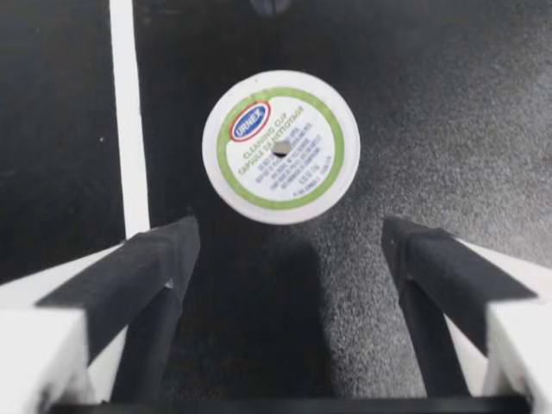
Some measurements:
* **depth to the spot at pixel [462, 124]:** 206 millimeters.
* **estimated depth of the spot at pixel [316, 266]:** 196 millimeters.
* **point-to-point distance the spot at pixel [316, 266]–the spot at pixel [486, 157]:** 75 millimeters.
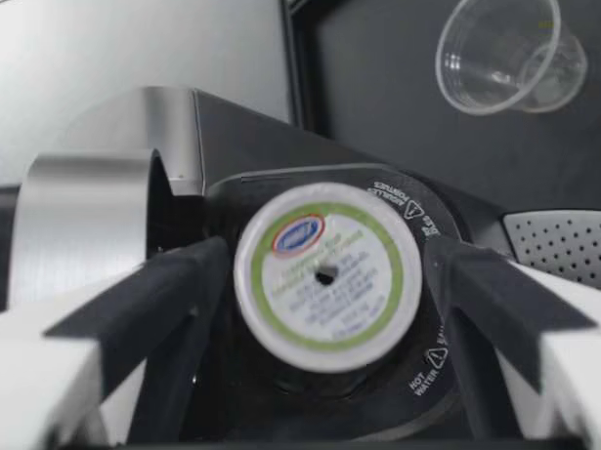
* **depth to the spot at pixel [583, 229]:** 360 millimeters.
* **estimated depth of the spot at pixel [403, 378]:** 176 millimeters.
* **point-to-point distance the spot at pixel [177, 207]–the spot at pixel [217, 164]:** 40 millimeters.
